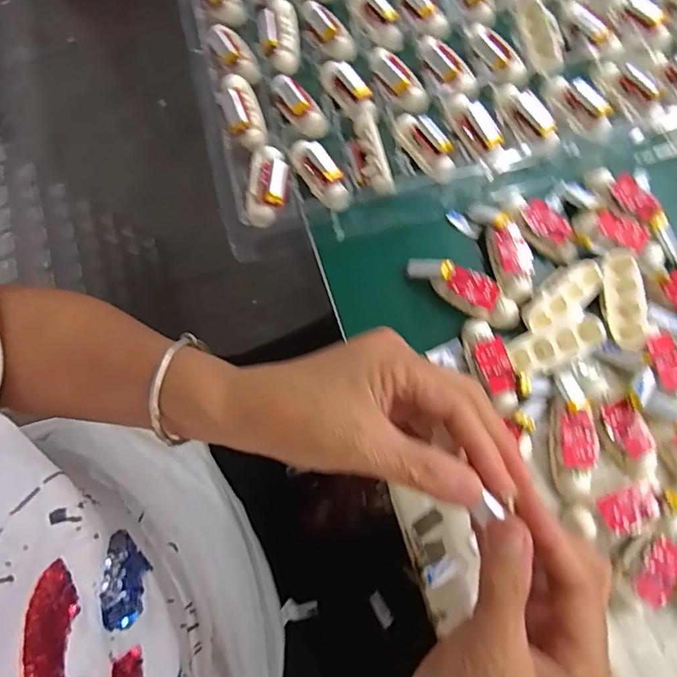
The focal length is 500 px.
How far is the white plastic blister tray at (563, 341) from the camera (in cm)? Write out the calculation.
Edge pixels: (512, 362), (606, 331)
Real span ≈ 6.5 cm
Span in the image = √((606 - 512)² + (362 - 331)²) = 99 px
Depth = focal length · real span / span in the image = 500 · 6.5 / 99 = 32.8 cm
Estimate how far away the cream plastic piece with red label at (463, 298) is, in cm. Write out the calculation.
Edge pixels: (411, 260), (517, 326)
Real span ≈ 9.0 cm
Span in the image = √((517 - 411)² + (326 - 260)²) = 125 px
Depth = focal length · real span / span in the image = 500 · 9.0 / 125 = 36.0 cm
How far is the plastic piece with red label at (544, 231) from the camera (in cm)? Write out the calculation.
Edge pixels: (521, 197), (566, 264)
Real span ≈ 6.1 cm
Span in the image = √((566 - 521)² + (264 - 197)²) = 81 px
Depth = focal length · real span / span in the image = 500 · 6.1 / 81 = 37.7 cm
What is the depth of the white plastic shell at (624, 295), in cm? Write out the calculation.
Edge pixels: (620, 250), (628, 351)
Real span ≈ 6.9 cm
Span in the image = √((628 - 620)² + (351 - 250)²) = 101 px
Depth = focal length · real span / span in the image = 500 · 6.9 / 101 = 34.2 cm
